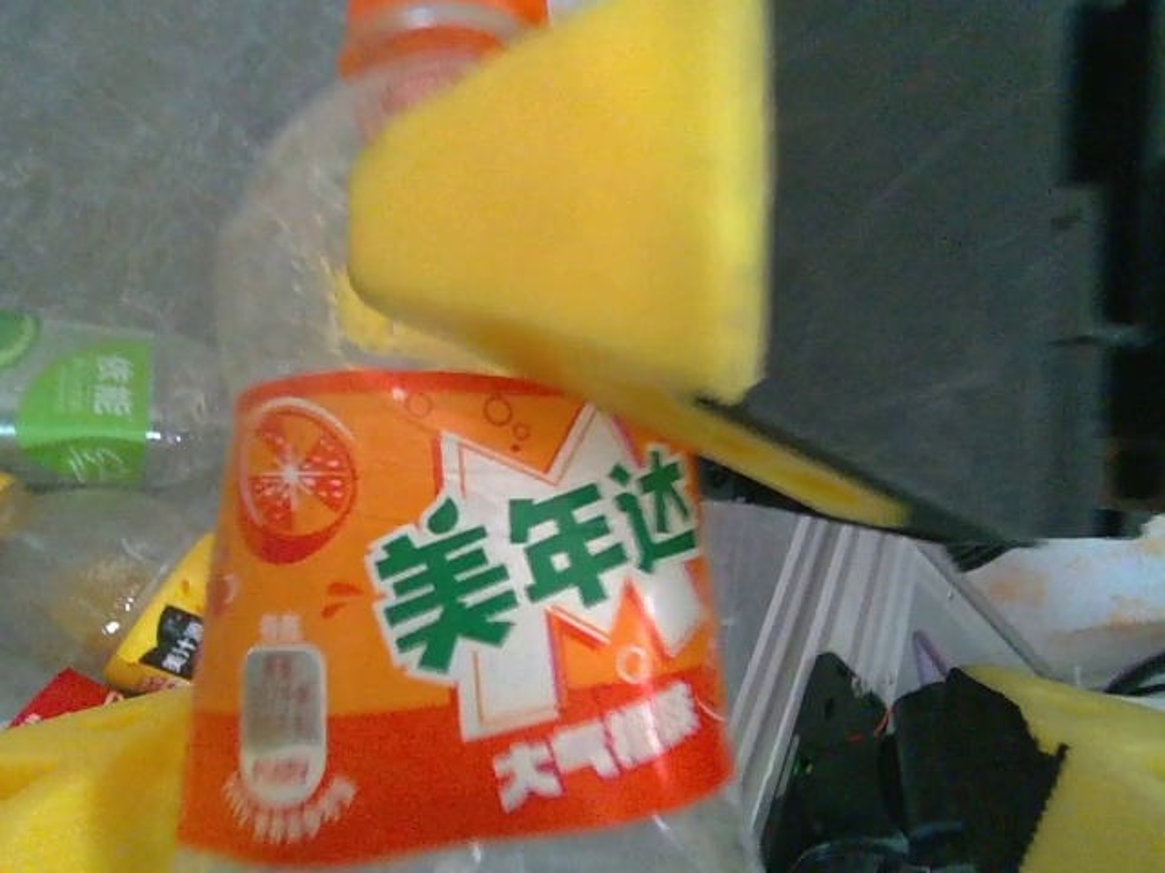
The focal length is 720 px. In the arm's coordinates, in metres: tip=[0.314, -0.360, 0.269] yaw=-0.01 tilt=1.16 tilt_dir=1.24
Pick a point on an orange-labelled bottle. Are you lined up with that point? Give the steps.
Orange-labelled bottle: pixel (455, 601)
Spot straight below the gripper: (582, 703)
Error right in the image ≈ -0.031 m
Error up in the image ≈ 0.000 m
Image right, in the arm's axes = (cos(yaw), sin(yaw)) = (cos(-0.01), sin(-0.01)) = (1.000, -0.010)
Image up, in the arm's axes = (-sin(yaw), cos(yaw)) = (0.010, 1.000)
Move = error right × image right + error up × image up = -0.031 × (1.000, -0.010) + 0.000 × (0.010, 1.000) = (-0.031, 0.000) m
Target = tip + move = (0.314, -0.360) + (-0.031, 0.000) = (0.283, -0.360) m
Distance to move = √((-0.031)² + 0.000²) = 0.031 m
Lined up (within 0.02 m)? 0.031 ≥ 0.02, so no
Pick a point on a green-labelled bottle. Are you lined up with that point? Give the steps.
Green-labelled bottle: pixel (82, 401)
Spot straight below the gripper: (582, 703)
Error right in the image ≈ -0.089 m
Error up in the image ≈ 0.137 m
Image right, in the arm's axes = (cos(yaw), sin(yaw)) = (cos(-0.01), sin(-0.01)) = (1.000, -0.010)
Image up, in the arm's axes = (-sin(yaw), cos(yaw)) = (0.010, 1.000)
Move = error right × image right + error up × image up = -0.089 × (1.000, -0.010) + 0.137 × (0.010, 1.000) = (-0.088, 0.138) m
Target = tip + move = (0.314, -0.360) + (-0.088, 0.138) = (0.226, -0.222) m
Distance to move = √((-0.088)² + 0.138²) = 0.164 m
Lined up (within 0.02 m)? 0.164 ≥ 0.02, so no
